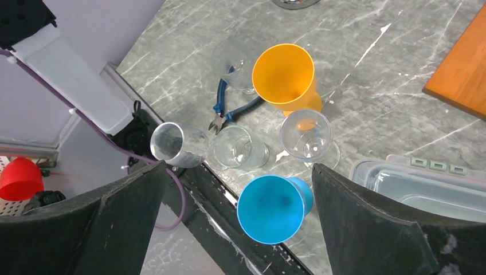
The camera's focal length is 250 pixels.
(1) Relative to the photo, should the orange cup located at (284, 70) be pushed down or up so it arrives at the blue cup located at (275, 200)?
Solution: Down.
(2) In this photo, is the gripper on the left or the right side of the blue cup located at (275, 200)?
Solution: Left.
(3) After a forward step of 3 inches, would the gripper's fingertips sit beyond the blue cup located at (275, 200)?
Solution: No.
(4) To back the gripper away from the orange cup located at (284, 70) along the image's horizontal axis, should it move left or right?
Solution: Left.
